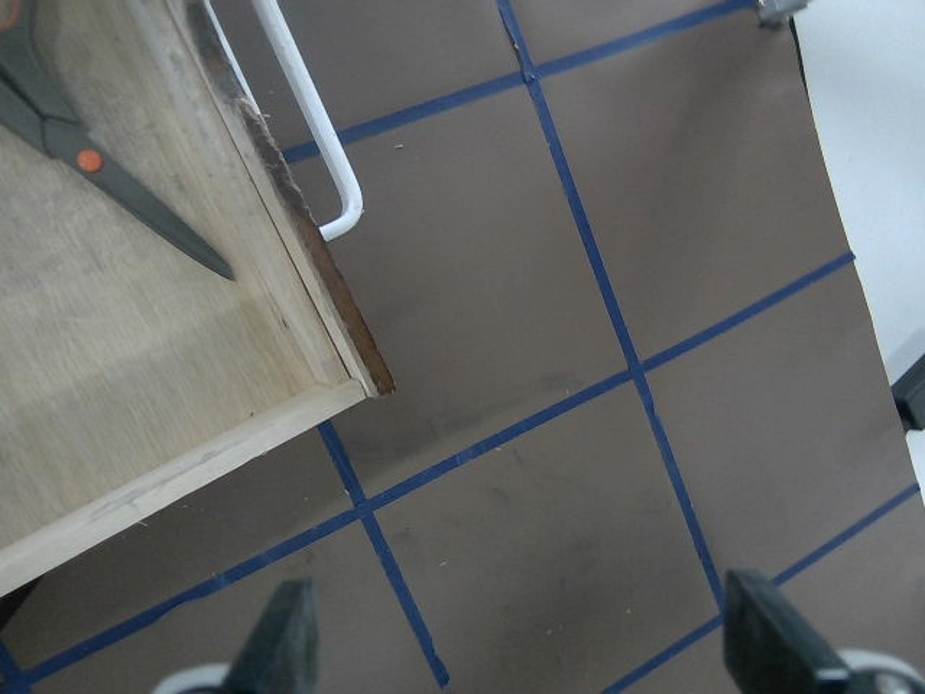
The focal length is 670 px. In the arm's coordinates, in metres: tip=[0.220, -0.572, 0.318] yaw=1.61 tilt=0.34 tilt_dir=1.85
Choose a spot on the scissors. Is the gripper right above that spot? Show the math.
Scissors: at (36, 112)
Spot straight below the gripper: (336, 423)
Error right in the image: about -0.144 m
Error up in the image: about 0.163 m
Image right, in the arm's axes = (cos(yaw), sin(yaw)) = (cos(1.61), sin(1.61)) = (-0.039, 0.999)
Image up, in the arm's axes = (-sin(yaw), cos(yaw)) = (-0.999, -0.039)
Move = error right * image right + error up * image up = -0.144 * (-0.039, 0.999) + 0.163 * (-0.999, -0.039) = (-0.157, -0.150) m
Goal = tip + move = (0.220, -0.572) + (-0.157, -0.150) = (0.063, -0.722) m
Length of the move = sqrt((-0.157)^2 + (-0.150)^2) = 0.217 m
Lined up (within 0.02 m)? 0.217 >= 0.02, so no
